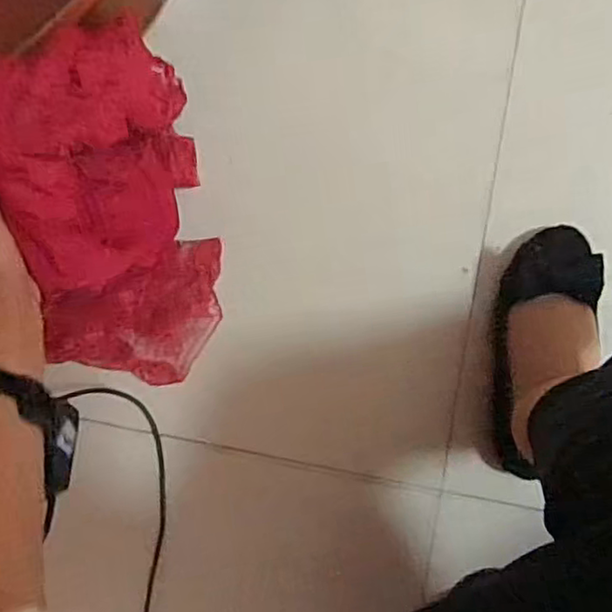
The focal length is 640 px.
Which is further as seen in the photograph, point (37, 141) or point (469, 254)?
point (469, 254)

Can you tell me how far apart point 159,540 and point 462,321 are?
15.55 inches

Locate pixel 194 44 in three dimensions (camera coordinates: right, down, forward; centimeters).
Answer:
(-11.4, -27.1, 67.6)

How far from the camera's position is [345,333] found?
66.8 cm

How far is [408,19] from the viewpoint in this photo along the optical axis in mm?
646

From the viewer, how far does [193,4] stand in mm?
680

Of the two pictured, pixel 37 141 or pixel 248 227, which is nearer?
pixel 37 141

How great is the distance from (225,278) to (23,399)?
0.906 ft

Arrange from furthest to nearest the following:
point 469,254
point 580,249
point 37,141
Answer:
point 469,254, point 580,249, point 37,141

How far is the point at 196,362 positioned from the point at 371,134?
0.977ft

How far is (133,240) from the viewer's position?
23.16 inches

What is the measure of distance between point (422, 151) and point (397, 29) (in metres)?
0.126

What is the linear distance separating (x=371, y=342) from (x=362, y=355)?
17 mm

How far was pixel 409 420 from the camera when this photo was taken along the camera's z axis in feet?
2.153

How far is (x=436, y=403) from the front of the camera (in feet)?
2.115

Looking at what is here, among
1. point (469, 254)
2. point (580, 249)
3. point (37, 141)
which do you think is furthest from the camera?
point (469, 254)

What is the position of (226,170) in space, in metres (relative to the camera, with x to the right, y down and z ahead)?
(-0.080, -0.139, 0.663)

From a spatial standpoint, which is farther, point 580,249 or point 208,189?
point 208,189

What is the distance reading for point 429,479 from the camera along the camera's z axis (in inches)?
25.46

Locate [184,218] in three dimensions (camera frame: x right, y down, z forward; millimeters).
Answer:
(-120, -87, 647)

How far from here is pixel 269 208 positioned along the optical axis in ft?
2.170

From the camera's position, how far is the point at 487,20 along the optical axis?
2.071 ft

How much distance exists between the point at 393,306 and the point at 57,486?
0.356 m
